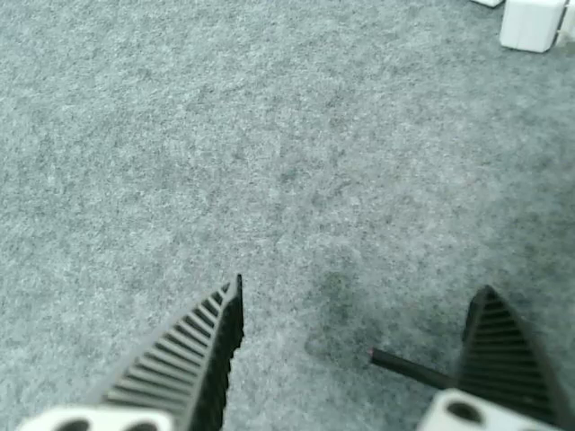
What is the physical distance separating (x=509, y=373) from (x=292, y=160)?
100 millimetres

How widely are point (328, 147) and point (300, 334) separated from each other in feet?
0.231

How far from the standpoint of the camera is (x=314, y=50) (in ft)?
0.558

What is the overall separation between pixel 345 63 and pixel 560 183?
90 mm

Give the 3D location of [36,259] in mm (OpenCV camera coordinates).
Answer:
(-102, 18, 172)

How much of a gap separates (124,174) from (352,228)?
99 mm

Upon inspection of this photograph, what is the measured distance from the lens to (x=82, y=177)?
7.01 inches

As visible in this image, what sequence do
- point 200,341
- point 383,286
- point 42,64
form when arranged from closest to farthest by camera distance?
point 200,341 → point 383,286 → point 42,64

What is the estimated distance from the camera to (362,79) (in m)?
0.162

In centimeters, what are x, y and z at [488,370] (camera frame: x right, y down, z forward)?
(4.6, 3.4, 9.0)

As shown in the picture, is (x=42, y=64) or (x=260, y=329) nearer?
(x=260, y=329)

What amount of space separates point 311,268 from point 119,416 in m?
0.088

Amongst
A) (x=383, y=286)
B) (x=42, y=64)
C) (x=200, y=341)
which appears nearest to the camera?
(x=200, y=341)

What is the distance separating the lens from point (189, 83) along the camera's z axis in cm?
18.0

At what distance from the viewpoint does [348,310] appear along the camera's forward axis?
14.2 cm

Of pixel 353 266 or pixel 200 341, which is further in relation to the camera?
pixel 353 266

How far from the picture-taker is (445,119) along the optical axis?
151 millimetres

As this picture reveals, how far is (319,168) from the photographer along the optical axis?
15.6cm

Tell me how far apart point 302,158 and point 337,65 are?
4.3cm

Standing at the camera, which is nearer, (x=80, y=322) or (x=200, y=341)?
(x=200, y=341)

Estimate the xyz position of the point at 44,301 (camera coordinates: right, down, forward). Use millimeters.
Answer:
(-95, 35, 166)

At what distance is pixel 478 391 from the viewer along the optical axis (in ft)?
0.274

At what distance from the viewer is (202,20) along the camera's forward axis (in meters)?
0.191
